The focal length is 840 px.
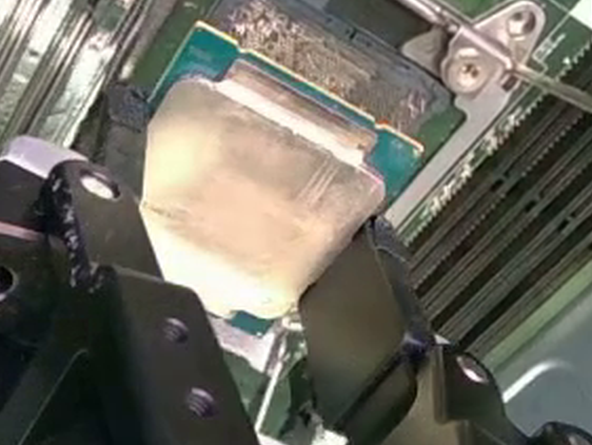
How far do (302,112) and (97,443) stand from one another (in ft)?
0.256

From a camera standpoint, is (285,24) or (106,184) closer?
(106,184)

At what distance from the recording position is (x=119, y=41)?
165mm

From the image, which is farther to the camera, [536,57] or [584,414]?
[584,414]

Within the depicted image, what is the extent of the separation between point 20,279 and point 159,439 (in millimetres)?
41

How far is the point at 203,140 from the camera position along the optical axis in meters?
0.138

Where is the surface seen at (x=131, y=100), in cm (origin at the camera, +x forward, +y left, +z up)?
(14.0, 2.8, 2.1)

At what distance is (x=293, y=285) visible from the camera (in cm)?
15.8

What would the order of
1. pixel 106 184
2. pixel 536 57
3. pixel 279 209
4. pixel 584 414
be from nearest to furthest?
pixel 106 184 → pixel 279 209 → pixel 536 57 → pixel 584 414

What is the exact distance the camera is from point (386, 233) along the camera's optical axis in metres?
0.153

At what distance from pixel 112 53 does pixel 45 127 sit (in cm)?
2.2

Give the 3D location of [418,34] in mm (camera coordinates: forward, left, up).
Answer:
(171, -24, 37)

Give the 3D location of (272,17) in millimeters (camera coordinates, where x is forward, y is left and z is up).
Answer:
(164, 5, 40)

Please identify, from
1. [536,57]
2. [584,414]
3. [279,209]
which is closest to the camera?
[279,209]

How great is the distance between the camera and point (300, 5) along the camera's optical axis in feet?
0.536

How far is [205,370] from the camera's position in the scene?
0.272 feet

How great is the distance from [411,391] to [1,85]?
10.3 cm

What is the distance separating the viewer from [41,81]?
0.168 meters

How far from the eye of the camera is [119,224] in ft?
0.344

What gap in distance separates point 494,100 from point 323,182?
2.14 inches

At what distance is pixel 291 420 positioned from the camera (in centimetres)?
21.8

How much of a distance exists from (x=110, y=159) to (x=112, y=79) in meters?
0.050

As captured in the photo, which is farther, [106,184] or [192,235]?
[192,235]
